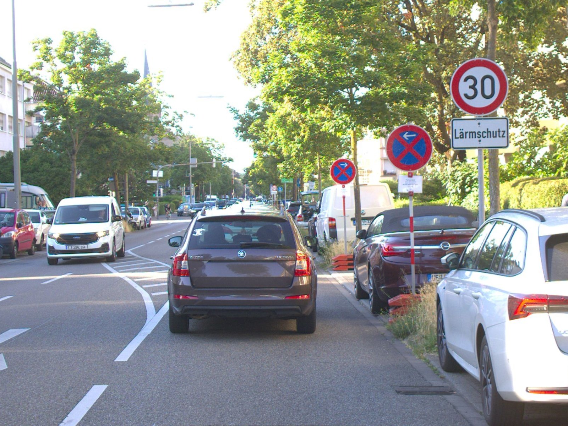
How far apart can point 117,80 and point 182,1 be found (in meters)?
15.1

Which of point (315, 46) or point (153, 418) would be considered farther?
point (315, 46)

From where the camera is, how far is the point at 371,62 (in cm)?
2803

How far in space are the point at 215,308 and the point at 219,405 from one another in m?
3.75

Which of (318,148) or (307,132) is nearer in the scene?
(307,132)

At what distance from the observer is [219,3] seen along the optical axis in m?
38.0

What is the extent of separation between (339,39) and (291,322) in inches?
635

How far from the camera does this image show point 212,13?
3801 cm

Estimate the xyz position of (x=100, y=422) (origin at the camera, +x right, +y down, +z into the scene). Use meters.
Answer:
(-1.29, 1.47, 8.58)

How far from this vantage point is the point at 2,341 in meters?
13.7

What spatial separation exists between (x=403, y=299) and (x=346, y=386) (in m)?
5.09

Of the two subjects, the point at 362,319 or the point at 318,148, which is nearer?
the point at 362,319

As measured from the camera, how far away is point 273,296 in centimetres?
1308

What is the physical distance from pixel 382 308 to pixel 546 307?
917 cm

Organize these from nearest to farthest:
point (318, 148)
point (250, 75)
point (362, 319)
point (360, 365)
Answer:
point (360, 365)
point (362, 319)
point (250, 75)
point (318, 148)

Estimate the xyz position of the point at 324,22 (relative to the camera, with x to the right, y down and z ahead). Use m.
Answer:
(0.95, -4.45, 28.66)

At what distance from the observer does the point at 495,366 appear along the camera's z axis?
8277 millimetres

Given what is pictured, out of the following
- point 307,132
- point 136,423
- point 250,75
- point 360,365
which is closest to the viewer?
point 136,423

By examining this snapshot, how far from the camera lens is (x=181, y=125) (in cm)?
6857

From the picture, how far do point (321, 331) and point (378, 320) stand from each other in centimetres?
250

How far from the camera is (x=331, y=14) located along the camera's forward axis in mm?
28247

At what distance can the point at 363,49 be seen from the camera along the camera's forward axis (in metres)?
27.8

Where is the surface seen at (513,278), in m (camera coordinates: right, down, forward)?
(1.54, 0.44, 8.20)
